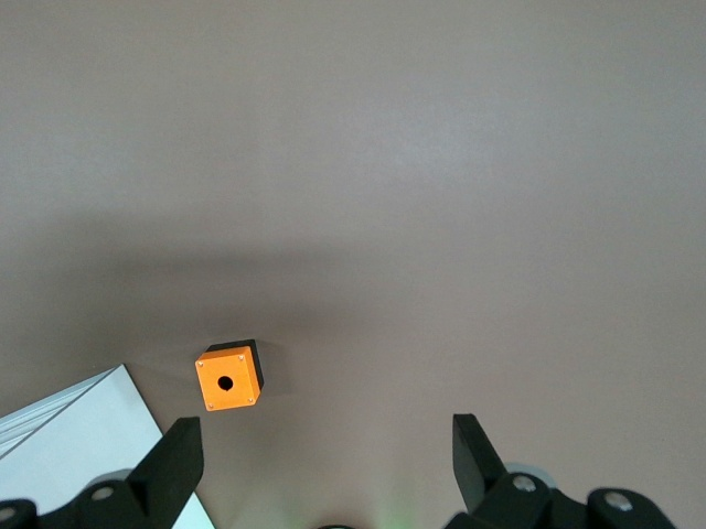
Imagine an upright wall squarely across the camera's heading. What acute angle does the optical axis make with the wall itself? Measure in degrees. 10°
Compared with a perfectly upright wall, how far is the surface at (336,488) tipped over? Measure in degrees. 90°
